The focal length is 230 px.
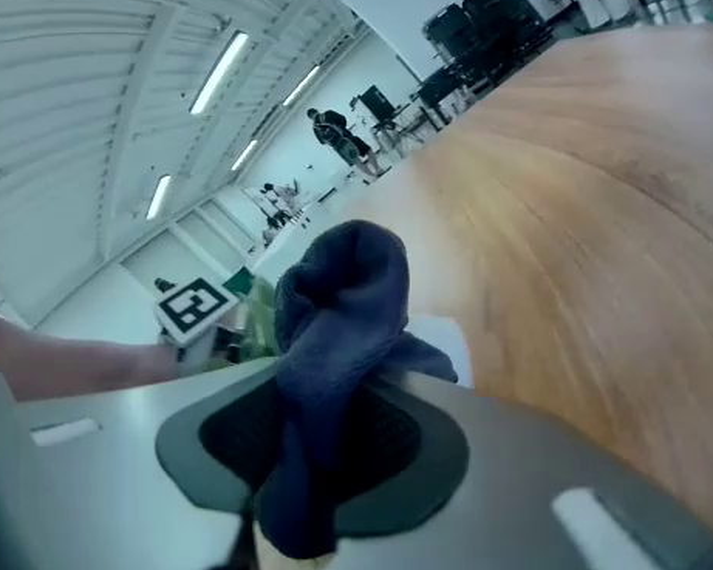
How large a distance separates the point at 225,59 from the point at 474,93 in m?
2.840

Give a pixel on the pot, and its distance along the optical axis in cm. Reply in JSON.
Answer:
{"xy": [446, 329], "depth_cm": 22.1}

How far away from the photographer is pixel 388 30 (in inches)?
71.54

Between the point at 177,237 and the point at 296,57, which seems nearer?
the point at 296,57

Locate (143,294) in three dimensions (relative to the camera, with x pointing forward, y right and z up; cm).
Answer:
(363.7, -424.8, -36.5)

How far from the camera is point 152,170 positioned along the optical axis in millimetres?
2678

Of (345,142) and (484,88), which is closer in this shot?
(484,88)

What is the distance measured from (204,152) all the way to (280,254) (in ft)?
9.337

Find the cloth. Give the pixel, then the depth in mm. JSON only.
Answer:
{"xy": [334, 315], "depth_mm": 92}

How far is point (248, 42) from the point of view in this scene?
1910 millimetres

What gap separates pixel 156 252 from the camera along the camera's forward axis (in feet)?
14.117

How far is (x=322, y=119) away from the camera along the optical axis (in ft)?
10.080

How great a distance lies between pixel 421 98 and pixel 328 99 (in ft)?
14.654

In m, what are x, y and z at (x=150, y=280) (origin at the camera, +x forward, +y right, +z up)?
(4.044, -4.489, -0.072)

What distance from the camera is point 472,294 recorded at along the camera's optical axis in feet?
0.740

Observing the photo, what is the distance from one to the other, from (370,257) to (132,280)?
5.647 m

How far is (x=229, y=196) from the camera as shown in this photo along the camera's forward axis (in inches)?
221.56

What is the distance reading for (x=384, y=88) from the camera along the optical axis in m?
4.177
